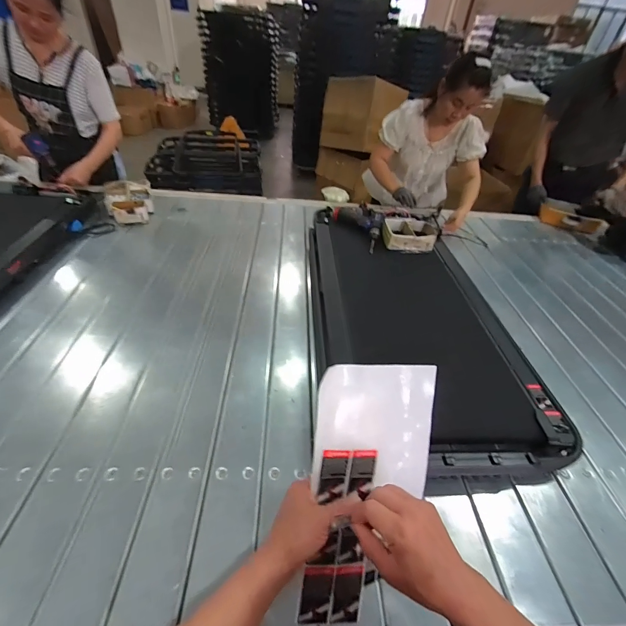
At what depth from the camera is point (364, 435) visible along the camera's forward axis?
1.257ft

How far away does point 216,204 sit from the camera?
153.9 cm

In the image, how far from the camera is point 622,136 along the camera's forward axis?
5.266ft

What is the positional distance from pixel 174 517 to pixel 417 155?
1673 mm

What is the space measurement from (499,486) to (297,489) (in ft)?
1.672

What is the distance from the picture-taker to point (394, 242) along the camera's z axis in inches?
46.53

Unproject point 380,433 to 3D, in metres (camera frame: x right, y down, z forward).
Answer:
(0.083, 0.148, 0.391)

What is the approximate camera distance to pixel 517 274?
1.346 metres

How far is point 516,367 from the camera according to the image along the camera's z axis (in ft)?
2.601

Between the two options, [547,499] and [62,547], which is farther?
[547,499]

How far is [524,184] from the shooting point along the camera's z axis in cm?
205.9

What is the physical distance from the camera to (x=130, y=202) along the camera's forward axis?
134.1 centimetres

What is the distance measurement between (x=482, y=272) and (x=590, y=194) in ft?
3.897

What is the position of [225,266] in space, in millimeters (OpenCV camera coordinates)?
(-315, -167, 1144)

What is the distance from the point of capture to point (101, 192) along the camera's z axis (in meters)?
1.420

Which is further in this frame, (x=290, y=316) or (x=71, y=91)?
(x=71, y=91)

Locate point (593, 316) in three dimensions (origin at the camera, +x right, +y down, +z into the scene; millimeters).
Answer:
(1025, 14, 1161)

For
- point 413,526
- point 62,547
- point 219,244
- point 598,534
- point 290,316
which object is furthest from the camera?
point 219,244

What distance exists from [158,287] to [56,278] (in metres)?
0.329

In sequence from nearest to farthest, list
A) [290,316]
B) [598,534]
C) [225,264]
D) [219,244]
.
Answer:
[598,534] → [290,316] → [225,264] → [219,244]

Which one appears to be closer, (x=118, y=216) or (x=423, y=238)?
(x=423, y=238)

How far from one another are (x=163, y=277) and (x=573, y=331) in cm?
136.2

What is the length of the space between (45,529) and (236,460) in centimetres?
31.8
